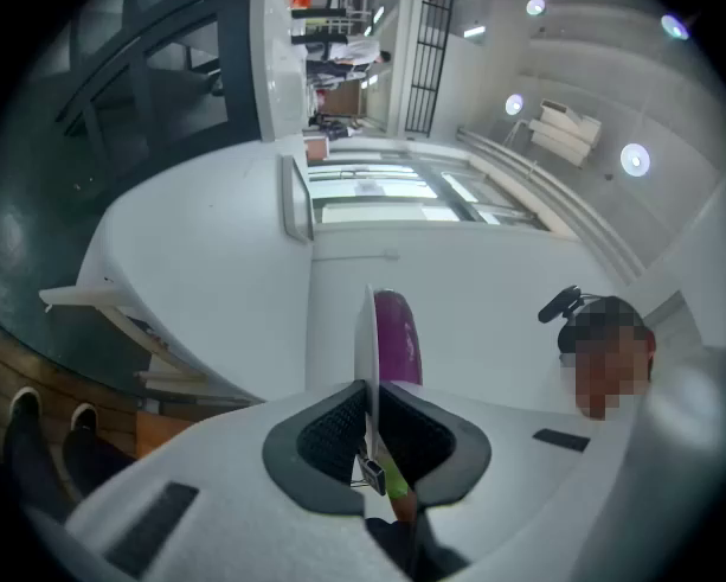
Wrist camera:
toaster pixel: toaster not visible
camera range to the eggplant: 11.3 cm
